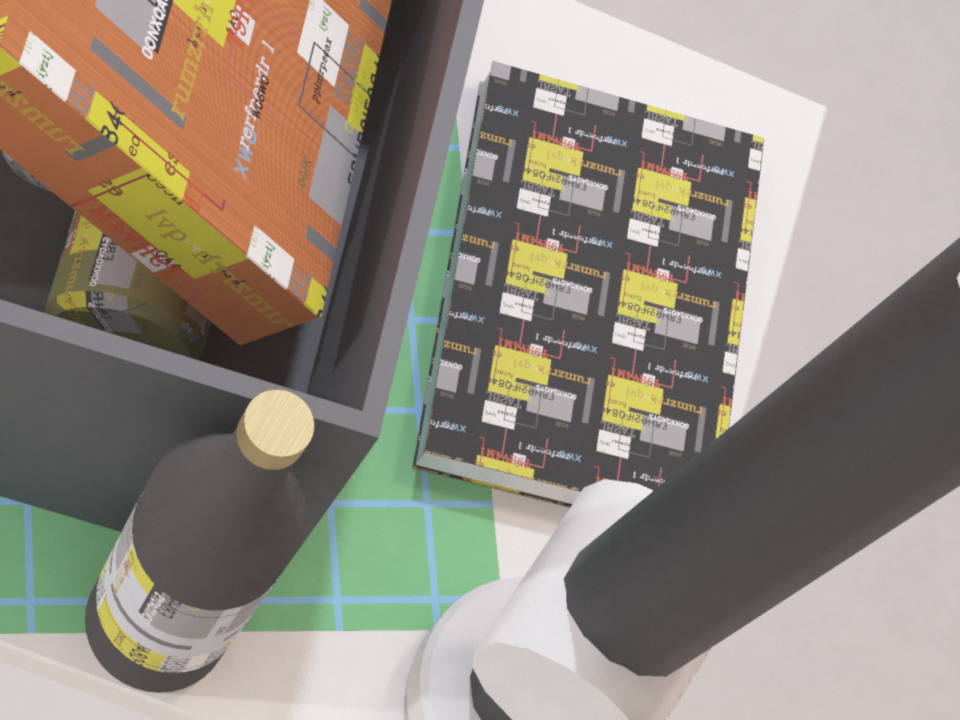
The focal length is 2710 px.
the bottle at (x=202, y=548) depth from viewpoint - 1.22 m
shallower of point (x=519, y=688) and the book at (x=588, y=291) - Point (x=519, y=688)
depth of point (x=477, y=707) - 1.41 m
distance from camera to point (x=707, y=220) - 1.57 m
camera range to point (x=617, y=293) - 1.53 m
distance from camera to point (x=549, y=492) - 1.50 m
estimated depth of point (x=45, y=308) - 1.46 m
